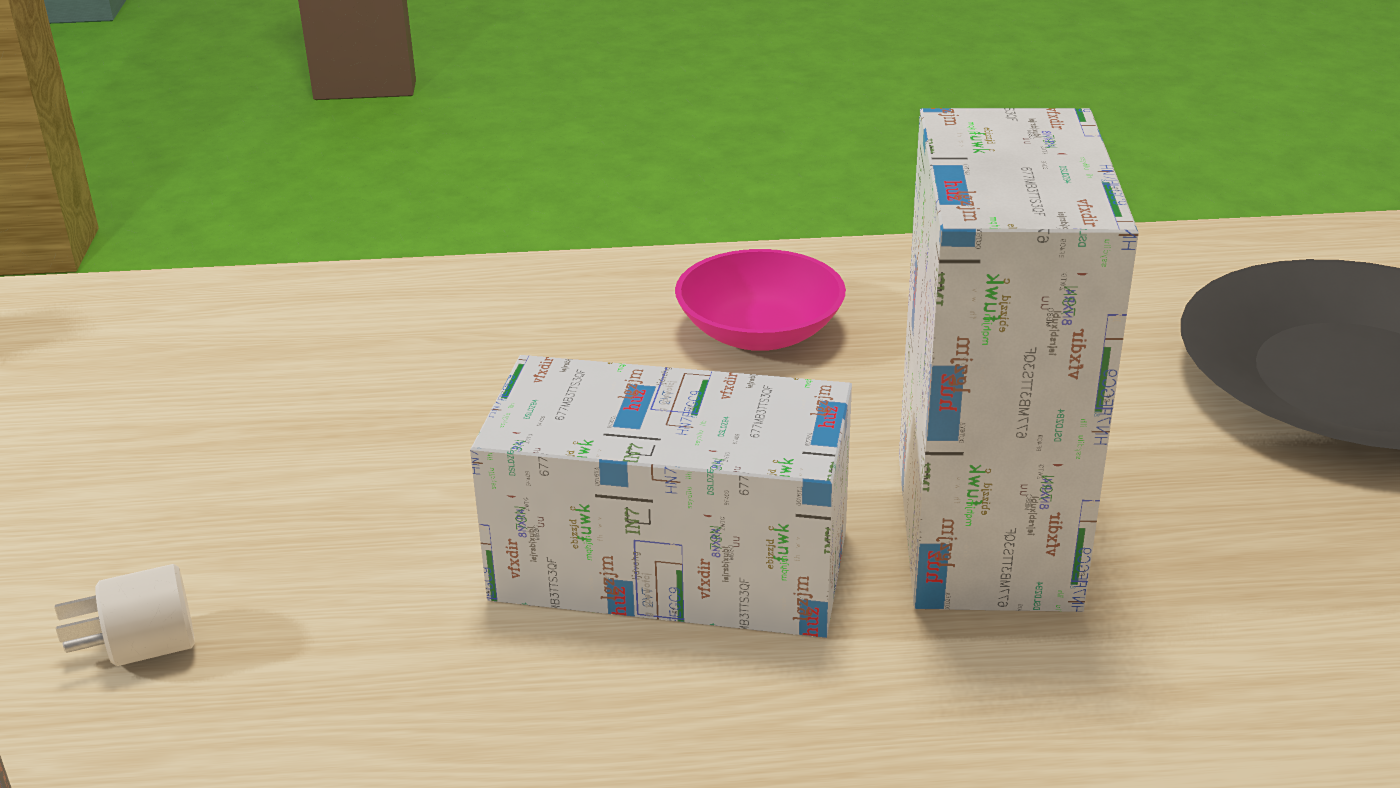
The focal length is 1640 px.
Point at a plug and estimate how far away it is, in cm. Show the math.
Location: (131, 616)
Edge pixels: (57, 635), (187, 604)
Apparent size = √((187 - 57)² + (635 - 604)²) = 134 px
Actual size ≈ 4.6 cm
Depth = focal length · actual size / apparent size = 1640 · 4.6 / 134 = 56.3 cm
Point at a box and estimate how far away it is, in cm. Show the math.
Location: (1010, 355)
Edge pixels: (1002, 610), (1033, 109)
Apparent size = √((1033 - 1002)² + (610 - 109)²) = 502 px
Actual size ≈ 18.5 cm
Depth = focal length · actual size / apparent size = 1640 · 18.5 / 502 = 60.4 cm
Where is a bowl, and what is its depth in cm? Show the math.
Location: (760, 297)
Edge pixels: (677, 300), (842, 300)
Apparent size = 842 - 677 = 165 px
Actual size ≈ 7.8 cm
Depth = focal length · actual size / apparent size = 1640 · 7.8 / 165 = 77.5 cm
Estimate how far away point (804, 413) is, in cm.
59.8
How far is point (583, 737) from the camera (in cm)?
56.1
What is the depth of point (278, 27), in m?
3.523
